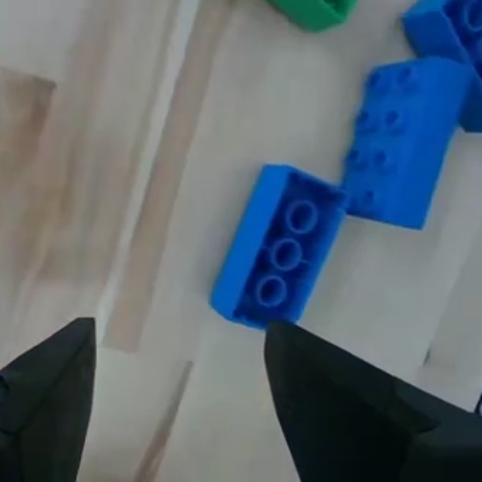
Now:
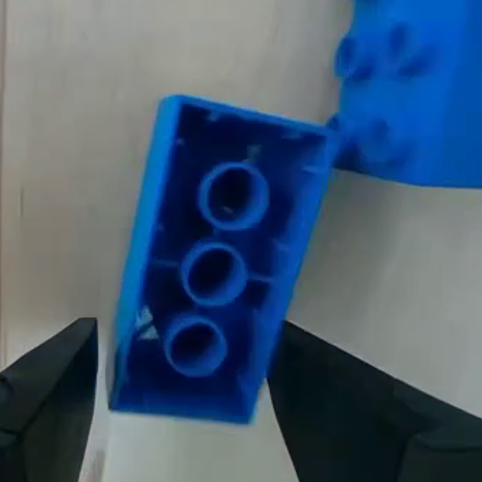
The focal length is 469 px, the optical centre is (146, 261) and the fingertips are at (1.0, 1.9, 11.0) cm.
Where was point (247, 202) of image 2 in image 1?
[307, 221]
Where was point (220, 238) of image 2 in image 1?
[292, 237]
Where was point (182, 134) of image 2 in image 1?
[288, 187]
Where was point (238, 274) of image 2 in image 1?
[297, 256]
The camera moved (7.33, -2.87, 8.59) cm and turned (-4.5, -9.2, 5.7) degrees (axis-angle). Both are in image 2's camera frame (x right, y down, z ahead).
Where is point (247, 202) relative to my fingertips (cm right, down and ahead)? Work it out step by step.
In image 1: (307, 221)
Lens distortion: small
With the camera's turn undone = (307, 221) rotated by (4.5, 9.2, -5.7) degrees = (392, 158)
Disparity in x = 392 - 247 = 145 px
Pixels from centre = 392 - 146 = 246 px
Depth = (focal length × move right - pixels from centre × move ahead) / disparity = (469 × 7.33 - 246 × 8.59) / 145 = (3437.77 - 2113.14) / 145 = 1324.63 / 145 = 9.1 cm
Right of the camera = (x - centre x) × depth / focal length = (247 - 146) × 9.1 / 469 = 2.0 cm
Down from the camera = (y - centre y) × depth / focal length = (202 - 261) × 9.1 / 469 = -1.1 cm
Offset = (right, down, depth) - fingertips = (2.0, -1.1, 9.1) - (1.0, 1.9, 11.0) = (1.0, -3.0, -1.9) cm
Would closing now pinch that exact spot? no
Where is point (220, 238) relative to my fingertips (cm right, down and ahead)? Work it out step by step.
In image 1: (292, 237)
Lens distortion: small
With the camera's turn undone = (292, 237) rotated by (4.5, 9.2, -5.7) degrees = (376, 177)
Disparity in x = 376 - 220 = 156 px
Pixels from centre = 376 - 146 = 230 px
Depth = (focal length × move right - pixels from centre × move ahead) / disparity = (469 × 7.33 - 230 × 8.59) / 156 = (3437.77 - 1975.7) / 156 = 1462.07 / 156 = 9.4 cm
Right of the camera = (x - centre x) × depth / focal length = (220 - 146) × 9.4 / 469 = 1.5 cm
Down from the camera = (y - centre y) × depth / focal length = (238 - 261) × 9.4 / 469 = -0.5 cm
Offset = (right, down, depth) - fingertips = (1.5, -0.5, 9.4) - (1.0, 1.9, 11.0) = (0.5, -2.4, -1.6) cm
Would closing now pinch that exact spot? no
